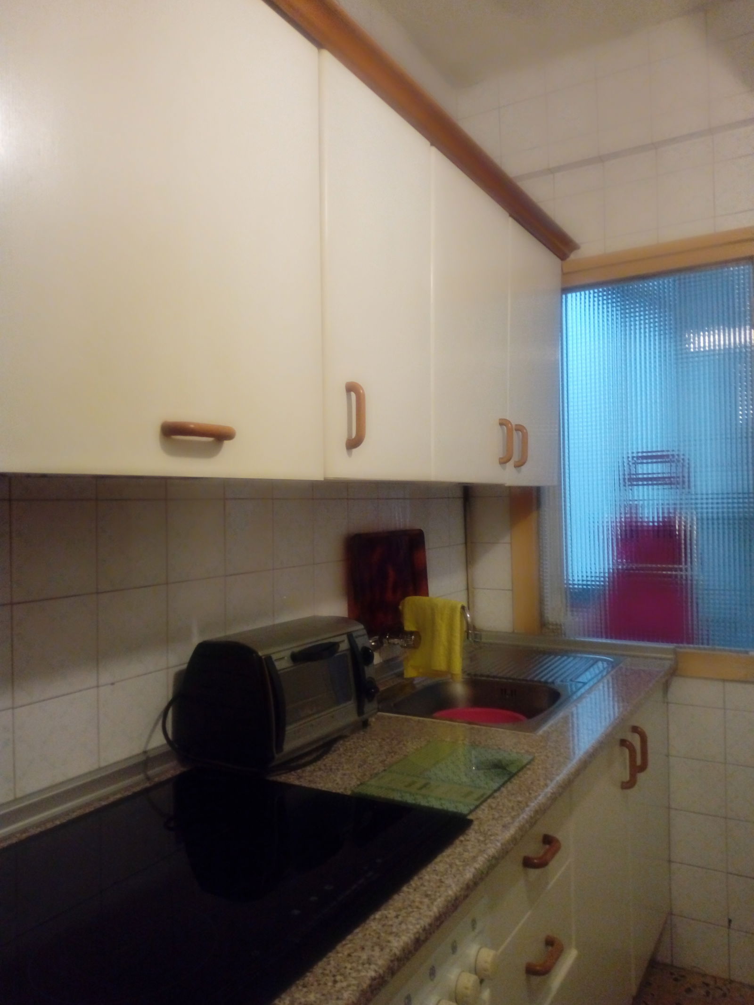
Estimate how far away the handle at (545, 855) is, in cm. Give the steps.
Opposite edges: (555, 836), (527, 868)
Actual span: about 6.8 cm
Span in the image = sqrt((555 - 527)^2 + (868 - 836)^2) = 43 px
Focal length: about 780 px
Depth = focal length * actual span / span in the image = 780 * 6.8 / 43 = 123.3 cm
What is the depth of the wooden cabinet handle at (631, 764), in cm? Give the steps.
Opposite edges: (628, 739), (629, 789)
Actual span: about 11.3 cm
Span in the image = sqrt((629 - 628)^2 + (789 - 739)^2) = 50 px
Depth = focal length * actual span / span in the image = 780 * 11.3 / 50 = 176.3 cm
